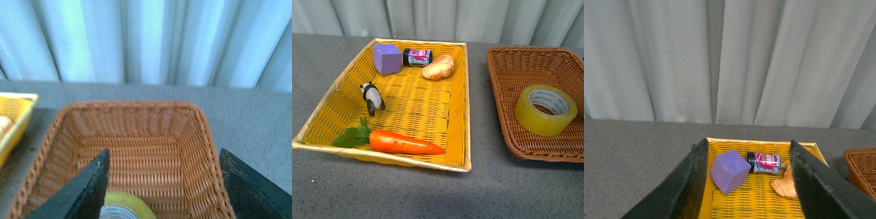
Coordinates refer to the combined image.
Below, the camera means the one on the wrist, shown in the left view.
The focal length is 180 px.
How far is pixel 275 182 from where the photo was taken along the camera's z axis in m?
0.285

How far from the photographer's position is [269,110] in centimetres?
40.9

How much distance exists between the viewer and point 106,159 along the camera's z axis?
9.0 centimetres

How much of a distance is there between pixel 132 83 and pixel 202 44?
193 mm

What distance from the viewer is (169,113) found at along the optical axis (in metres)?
0.320

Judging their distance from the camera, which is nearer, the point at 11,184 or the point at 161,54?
the point at 11,184

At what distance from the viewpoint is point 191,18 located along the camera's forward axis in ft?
1.270

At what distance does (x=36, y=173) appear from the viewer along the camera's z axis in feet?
0.731

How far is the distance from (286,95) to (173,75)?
0.936 feet

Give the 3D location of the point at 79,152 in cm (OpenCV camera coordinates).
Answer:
(-11.1, 7.2, 30.4)

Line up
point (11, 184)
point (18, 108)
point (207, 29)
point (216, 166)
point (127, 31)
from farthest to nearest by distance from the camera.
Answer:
1. point (127, 31)
2. point (207, 29)
3. point (18, 108)
4. point (11, 184)
5. point (216, 166)

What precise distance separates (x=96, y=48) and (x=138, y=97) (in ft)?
0.478

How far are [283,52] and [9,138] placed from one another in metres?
0.576

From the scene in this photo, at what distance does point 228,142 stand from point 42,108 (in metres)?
0.393

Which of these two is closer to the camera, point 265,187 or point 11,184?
point 265,187

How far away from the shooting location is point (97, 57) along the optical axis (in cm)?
42.5

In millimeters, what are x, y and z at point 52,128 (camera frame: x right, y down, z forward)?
(-140, 29, 275)

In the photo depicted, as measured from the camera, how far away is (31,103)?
0.319 metres

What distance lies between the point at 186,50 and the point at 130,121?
232mm

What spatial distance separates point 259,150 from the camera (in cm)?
32.8

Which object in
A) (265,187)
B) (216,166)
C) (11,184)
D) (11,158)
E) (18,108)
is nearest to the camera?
(265,187)

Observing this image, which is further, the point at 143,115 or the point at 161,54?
the point at 161,54

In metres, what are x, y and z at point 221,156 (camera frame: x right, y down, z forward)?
(0.041, 0.026, 0.098)
